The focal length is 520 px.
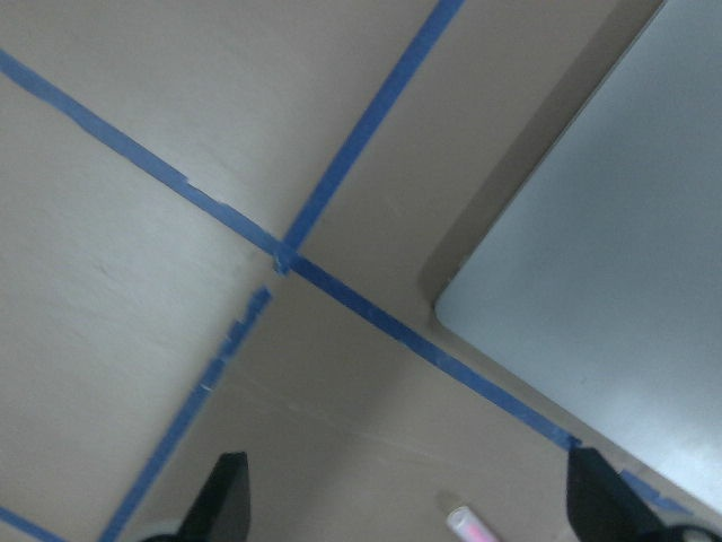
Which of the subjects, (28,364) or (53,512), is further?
(53,512)

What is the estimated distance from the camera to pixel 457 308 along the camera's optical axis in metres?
0.288

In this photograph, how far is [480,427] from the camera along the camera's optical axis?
0.310 meters

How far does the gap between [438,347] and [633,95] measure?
6.49 inches

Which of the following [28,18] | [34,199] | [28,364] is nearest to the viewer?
[28,18]

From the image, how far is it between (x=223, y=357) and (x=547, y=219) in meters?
0.194

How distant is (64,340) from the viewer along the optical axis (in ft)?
0.975

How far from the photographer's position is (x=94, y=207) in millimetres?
279

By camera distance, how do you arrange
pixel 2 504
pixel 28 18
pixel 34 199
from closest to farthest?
pixel 28 18 < pixel 34 199 < pixel 2 504

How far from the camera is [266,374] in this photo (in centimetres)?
30.2

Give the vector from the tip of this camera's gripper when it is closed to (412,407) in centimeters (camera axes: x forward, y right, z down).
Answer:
(14.7, 1.6, 2.1)

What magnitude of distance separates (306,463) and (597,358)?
180 mm

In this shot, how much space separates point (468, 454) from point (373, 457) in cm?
5.7

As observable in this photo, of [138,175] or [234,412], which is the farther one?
[234,412]

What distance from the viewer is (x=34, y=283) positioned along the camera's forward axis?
11.39 inches

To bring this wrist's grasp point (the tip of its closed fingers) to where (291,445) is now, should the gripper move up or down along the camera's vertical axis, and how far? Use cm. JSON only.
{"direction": "down", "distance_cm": 4.6}

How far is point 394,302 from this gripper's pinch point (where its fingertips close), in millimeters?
138

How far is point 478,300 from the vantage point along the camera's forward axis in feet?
0.940

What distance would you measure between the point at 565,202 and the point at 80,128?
25.5 cm

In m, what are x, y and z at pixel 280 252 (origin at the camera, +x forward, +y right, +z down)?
(0.285, -0.046, -0.011)

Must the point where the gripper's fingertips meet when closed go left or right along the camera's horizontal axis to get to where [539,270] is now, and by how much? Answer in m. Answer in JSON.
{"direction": "right", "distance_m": 0.082}

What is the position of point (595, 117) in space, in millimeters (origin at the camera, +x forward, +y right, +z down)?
(264, 117, -78)

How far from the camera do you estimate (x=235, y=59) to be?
10.30 inches

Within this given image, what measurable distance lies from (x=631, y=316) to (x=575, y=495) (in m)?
0.176

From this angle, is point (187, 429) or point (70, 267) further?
point (187, 429)

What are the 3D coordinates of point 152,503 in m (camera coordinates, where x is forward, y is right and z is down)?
(0.323, -0.130, 0.142)

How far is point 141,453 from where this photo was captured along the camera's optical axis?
1.031ft
